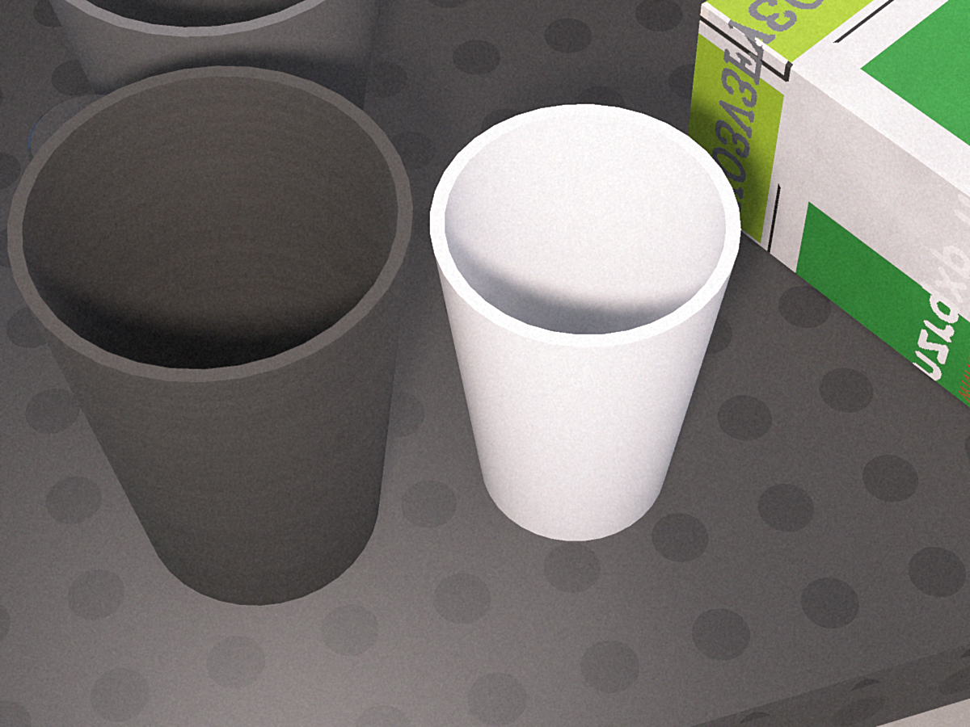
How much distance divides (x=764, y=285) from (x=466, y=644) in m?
0.13

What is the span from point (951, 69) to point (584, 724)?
17.8 cm

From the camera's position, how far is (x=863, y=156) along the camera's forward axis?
0.51 meters

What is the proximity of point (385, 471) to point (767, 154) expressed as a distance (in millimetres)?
125

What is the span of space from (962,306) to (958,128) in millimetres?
45

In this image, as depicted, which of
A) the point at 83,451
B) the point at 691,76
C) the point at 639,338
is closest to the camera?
the point at 639,338

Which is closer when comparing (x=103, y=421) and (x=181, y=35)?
(x=103, y=421)

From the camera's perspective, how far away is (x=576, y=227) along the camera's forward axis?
19.47 inches

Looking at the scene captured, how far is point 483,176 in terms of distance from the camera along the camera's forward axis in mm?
469

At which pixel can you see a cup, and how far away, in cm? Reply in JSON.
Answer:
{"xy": [581, 265], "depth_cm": 50.4}

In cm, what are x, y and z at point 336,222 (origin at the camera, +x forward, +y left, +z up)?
(47.4, 3.3, 3.1)

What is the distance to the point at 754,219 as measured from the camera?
1.840 ft

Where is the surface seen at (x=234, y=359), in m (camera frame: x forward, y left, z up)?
(0.520, 0.061, 0.001)

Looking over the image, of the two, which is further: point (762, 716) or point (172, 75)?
point (762, 716)

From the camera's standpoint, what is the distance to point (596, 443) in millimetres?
470

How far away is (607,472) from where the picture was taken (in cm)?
48.5

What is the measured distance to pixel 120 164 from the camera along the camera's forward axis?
0.46m

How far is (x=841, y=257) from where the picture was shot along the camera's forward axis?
0.54 meters
